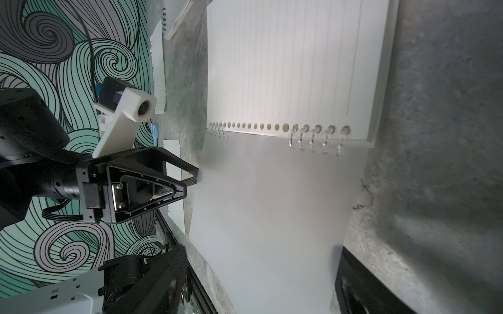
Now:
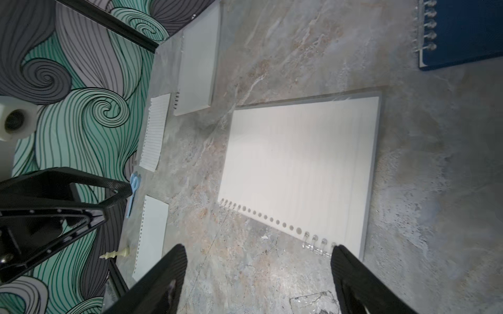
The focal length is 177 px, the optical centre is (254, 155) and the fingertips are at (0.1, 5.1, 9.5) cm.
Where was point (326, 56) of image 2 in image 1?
out of view
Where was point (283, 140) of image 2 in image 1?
out of view
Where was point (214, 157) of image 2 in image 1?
[204, 64]
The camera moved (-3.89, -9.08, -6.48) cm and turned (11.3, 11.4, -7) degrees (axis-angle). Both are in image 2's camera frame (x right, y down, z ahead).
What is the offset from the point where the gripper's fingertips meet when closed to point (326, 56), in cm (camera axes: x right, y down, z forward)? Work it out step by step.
Match in image 1: out of view, so can't triangulate
Depth ≈ 22.2 cm
Right of the camera ≈ 8.9 cm
Down from the camera ≈ -11.6 cm
Offset = (right, down, depth) − fingertips = (8.9, -11.6, 22.2) − (0.1, 5.1, 9.5) = (8.8, -16.7, 12.7) cm
Is that point where the fingertips would close? no
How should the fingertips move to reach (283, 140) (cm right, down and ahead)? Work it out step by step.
Match in image 1: out of view, so can't triangulate
Depth ≈ 24.3 cm
Right of the camera ≈ 4.0 cm
Down from the camera ≈ -1.9 cm
Offset = (right, down, depth) − fingertips = (4.0, -1.9, 24.3) − (0.1, 5.1, 9.5) = (3.9, -7.0, 14.8) cm
Is that point where the fingertips would close? no
